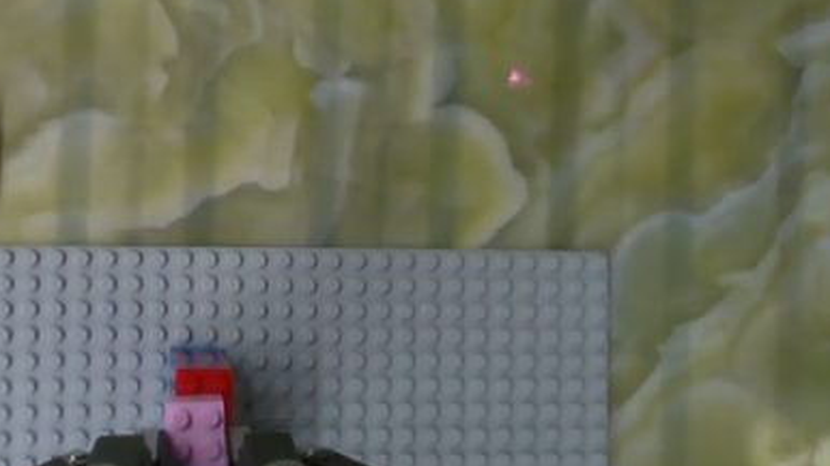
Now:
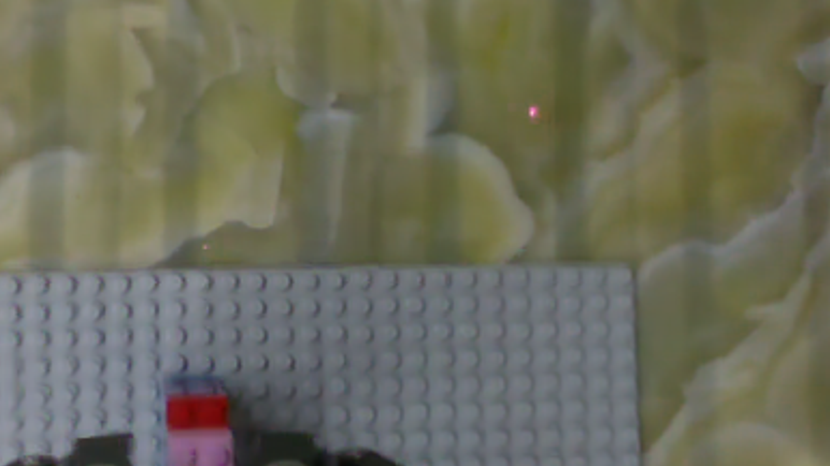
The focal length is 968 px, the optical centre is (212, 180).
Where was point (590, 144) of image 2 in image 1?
[583, 118]
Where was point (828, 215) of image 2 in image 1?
[801, 192]
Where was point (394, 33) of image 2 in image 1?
[405, 9]
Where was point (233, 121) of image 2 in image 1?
[251, 88]
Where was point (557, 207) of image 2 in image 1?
[551, 175]
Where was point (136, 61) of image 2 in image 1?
[162, 29]
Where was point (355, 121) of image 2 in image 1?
[366, 91]
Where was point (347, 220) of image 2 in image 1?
[355, 184]
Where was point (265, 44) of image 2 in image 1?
[284, 16]
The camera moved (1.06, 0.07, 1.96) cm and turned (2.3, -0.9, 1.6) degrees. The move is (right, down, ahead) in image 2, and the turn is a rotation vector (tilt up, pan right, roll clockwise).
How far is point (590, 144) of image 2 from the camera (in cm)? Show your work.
Same point in image 1: (583, 118)
Lens distortion: small
Corrected for the turn = (583, 118) rotated by (-2.3, 0.9, -1.6) degrees = (598, 146)
Parallax in x = 598 - 590 = 8 px, too small to triangulate
Depth ~ 30.0 cm
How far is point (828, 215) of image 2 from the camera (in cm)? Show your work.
Same point in image 1: (801, 192)
Lens distortion: small
Corrected for the turn = (801, 192) rotated by (-2.3, 0.9, -1.6) degrees = (823, 214)
Parallax in x = 823 - 828 = -5 px, too small to triangulate
Depth ~ 30.5 cm
